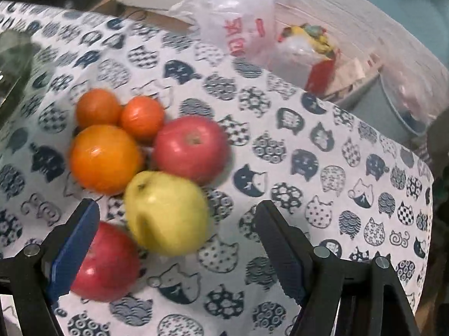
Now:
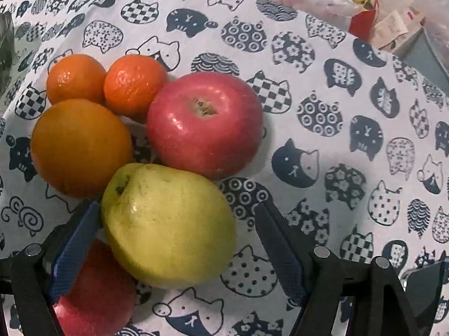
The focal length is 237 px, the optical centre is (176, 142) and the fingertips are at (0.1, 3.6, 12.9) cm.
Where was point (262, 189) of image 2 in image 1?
[226, 197]
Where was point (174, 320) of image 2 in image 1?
[163, 290]
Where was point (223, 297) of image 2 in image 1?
[199, 272]
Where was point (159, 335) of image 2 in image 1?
[152, 303]
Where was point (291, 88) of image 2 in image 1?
[250, 128]
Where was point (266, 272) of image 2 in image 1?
[229, 255]
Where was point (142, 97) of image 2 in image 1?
[151, 128]
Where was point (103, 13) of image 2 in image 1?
[115, 54]
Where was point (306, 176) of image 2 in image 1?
[256, 190]
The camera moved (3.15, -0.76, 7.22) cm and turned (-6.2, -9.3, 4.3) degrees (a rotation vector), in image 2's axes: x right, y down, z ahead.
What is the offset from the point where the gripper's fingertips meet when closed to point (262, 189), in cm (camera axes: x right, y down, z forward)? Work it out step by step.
Match in image 1: (226, 197)
Lens distortion: small
Corrected for the turn = (226, 197) rotated by (6.2, 9.3, -4.3) degrees = (270, 167)
Disparity in y = 167 - 189 = -22 px
Pixels from centre = 167 - 142 = 25 px
Depth = (focal length * move down - pixels from centre * move ahead) / disparity = (237 * (-0.76) - 25 * 7.22) / (-22) = (-180.12 - 180.5) / (-22) = -360.62 / (-22) = 16.4 cm
Right of the camera: about 6.3 cm
Down from the camera: about 3.5 cm
Offset = (right, down, depth) - fingertips = (6.3, 3.5, 16.4) - (0.1, 3.6, 12.9) = (6.2, -0.1, 3.5) cm
Between the fingers? no
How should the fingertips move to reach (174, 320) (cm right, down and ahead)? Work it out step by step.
Match in image 1: (163, 290)
Lens distortion: too large to triangulate
Estimated depth: about 13.1 cm
Right of the camera: about -0.2 cm
Down from the camera: about 12.5 cm
Offset = (right, down, depth) - fingertips = (-0.2, 12.5, 13.1) - (0.1, 3.6, 12.9) = (-0.3, 8.9, 0.2) cm
Between the fingers? no
